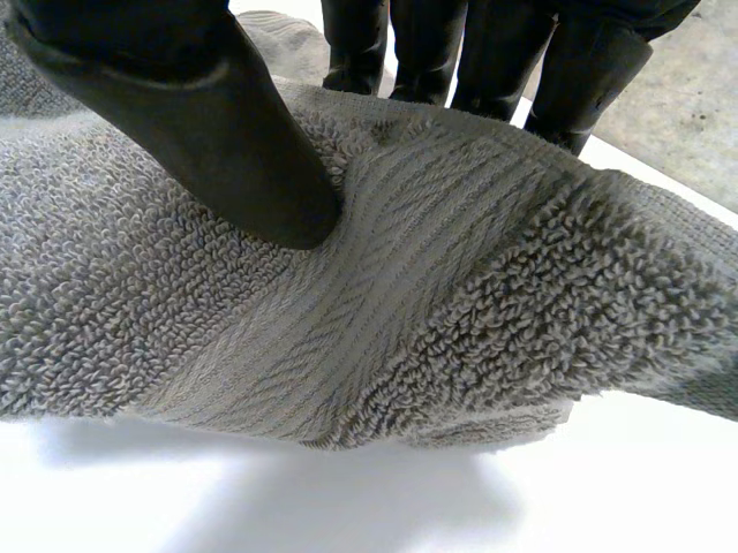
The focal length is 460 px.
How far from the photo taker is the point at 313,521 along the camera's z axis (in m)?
0.23

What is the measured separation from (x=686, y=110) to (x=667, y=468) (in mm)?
484

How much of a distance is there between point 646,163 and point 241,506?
644mm

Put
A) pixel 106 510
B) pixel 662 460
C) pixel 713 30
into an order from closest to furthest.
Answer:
pixel 106 510 < pixel 662 460 < pixel 713 30

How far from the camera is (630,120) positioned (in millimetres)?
608

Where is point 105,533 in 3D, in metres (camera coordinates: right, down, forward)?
(-0.122, 0.123, 0.212)

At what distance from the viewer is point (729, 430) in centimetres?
31.2

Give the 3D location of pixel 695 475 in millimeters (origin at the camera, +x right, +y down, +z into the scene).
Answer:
(209, 128, 284)

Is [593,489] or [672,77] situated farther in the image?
[672,77]

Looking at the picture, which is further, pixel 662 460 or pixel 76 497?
pixel 662 460

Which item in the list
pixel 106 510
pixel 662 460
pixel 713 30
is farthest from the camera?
pixel 713 30

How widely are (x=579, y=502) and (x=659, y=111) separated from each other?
0.54 meters

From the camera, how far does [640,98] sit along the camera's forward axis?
1.944 feet

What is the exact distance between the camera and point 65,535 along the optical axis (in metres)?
0.21

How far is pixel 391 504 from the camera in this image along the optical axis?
244mm

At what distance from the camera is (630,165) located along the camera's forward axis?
592 mm

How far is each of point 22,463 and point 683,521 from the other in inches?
14.27

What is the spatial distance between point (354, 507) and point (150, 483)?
0.10 m

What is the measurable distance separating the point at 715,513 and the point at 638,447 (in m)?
0.05

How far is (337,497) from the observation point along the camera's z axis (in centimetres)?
24.1

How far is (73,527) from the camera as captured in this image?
0.21 metres

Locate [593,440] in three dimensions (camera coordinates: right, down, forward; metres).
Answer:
(0.145, 0.106, 0.285)

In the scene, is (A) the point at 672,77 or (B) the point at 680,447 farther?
(A) the point at 672,77
